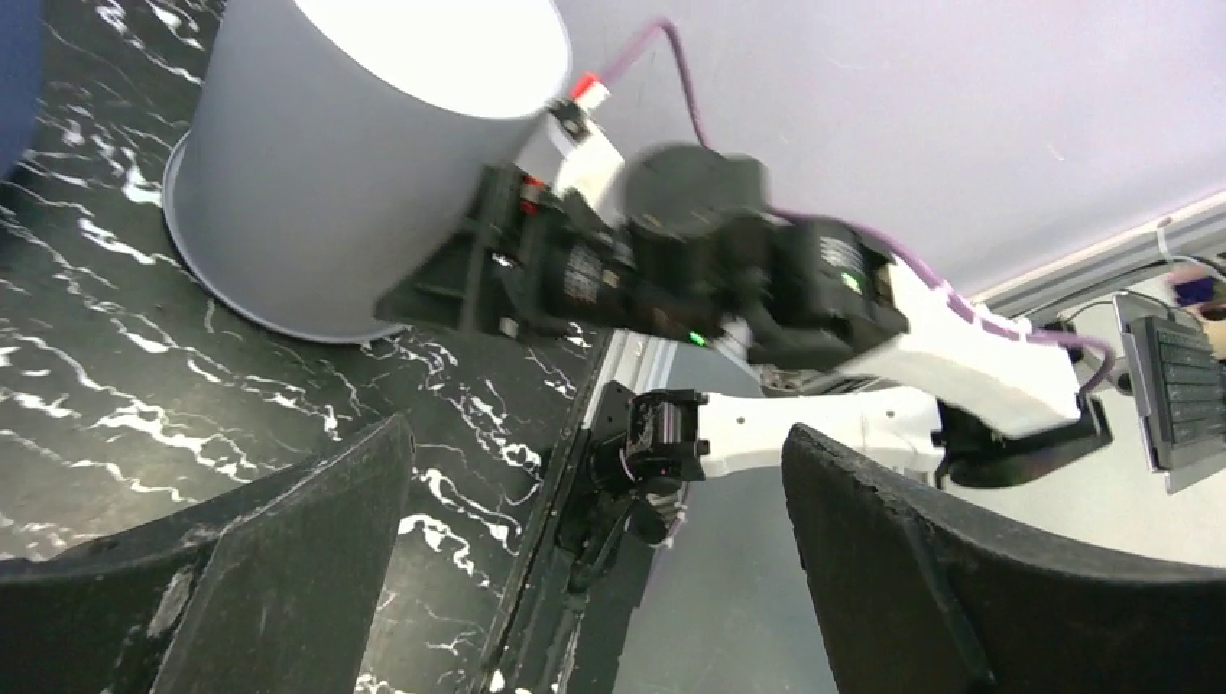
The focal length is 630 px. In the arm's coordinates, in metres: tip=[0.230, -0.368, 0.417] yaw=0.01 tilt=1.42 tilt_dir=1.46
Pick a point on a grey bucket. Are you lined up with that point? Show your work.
Grey bucket: pixel (346, 159)
Going straight down, the gripper lands at: (247, 598)
Offset right in the image ≈ -0.044 m (as if seen from straight overhead; perspective puts the point's pixel right of the landing spot)
Offset up in the image ≈ 0.201 m
Image right, in the arm's axes = (cos(yaw), sin(yaw)) = (cos(0.01), sin(0.01)) = (1.000, 0.010)
Image up, in the arm's axes = (-sin(yaw), cos(yaw)) = (-0.010, 1.000)
Move = offset right * image right + offset up * image up = -0.044 * (1.000, 0.010) + 0.201 * (-0.010, 1.000) = (-0.046, 0.201) m
Target = tip + move = (0.230, -0.368) + (-0.046, 0.201) = (0.184, -0.167) m
Distance to move = sqrt((-0.046)^2 + 0.201^2) = 0.206 m
Lined up (within 0.02 m)? 0.206 >= 0.02, so no
